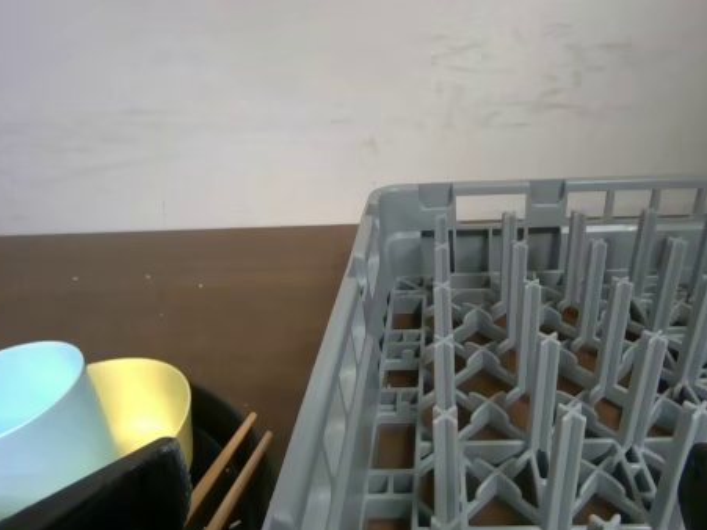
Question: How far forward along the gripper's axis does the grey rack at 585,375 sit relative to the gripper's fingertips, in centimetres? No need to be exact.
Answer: around 23 cm

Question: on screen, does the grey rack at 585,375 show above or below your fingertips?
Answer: above

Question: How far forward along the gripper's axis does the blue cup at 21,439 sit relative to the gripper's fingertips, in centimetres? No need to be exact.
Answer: around 10 cm

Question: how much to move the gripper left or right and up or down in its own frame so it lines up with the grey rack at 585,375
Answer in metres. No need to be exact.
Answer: 0.11 m right and 0.14 m down

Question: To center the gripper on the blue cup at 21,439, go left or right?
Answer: left

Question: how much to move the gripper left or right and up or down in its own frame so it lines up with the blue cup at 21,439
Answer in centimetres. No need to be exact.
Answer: 18 cm left and 9 cm down

